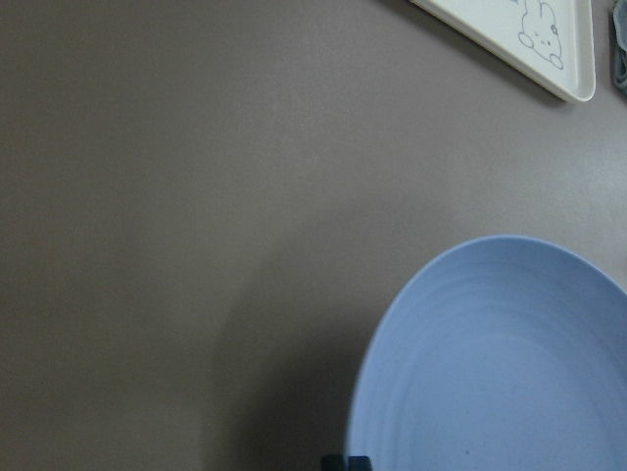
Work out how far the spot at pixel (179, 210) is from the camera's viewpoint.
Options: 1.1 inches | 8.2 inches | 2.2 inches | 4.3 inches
8.2 inches

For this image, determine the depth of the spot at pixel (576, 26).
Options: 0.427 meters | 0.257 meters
0.427 meters

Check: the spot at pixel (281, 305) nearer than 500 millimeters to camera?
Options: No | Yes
Yes

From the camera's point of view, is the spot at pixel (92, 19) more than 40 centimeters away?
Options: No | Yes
No

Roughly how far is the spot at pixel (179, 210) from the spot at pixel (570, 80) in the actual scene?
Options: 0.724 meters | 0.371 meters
0.371 meters

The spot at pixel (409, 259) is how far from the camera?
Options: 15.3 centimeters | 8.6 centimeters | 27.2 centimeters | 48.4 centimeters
27.2 centimeters

